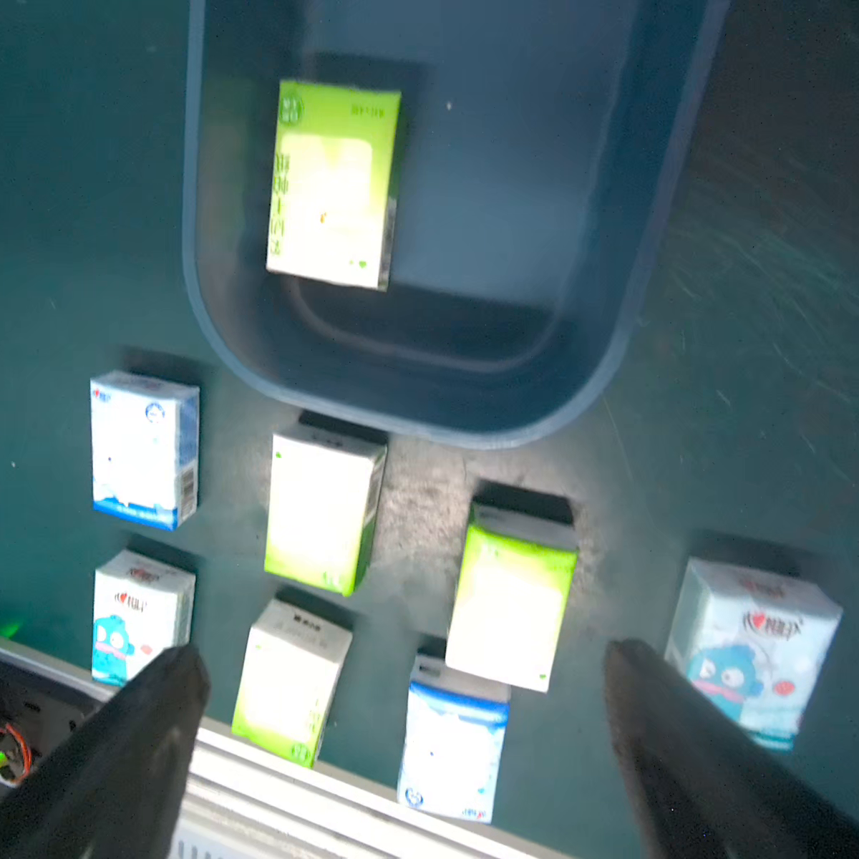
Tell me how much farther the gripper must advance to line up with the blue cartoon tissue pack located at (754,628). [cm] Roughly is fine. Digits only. 9
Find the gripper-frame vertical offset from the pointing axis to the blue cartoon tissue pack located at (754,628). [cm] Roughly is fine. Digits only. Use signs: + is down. 9
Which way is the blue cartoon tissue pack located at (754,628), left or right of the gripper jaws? right
